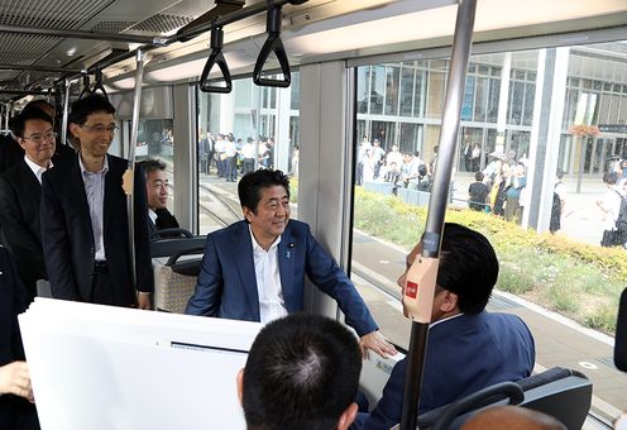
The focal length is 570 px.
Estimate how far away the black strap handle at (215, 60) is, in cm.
198.2
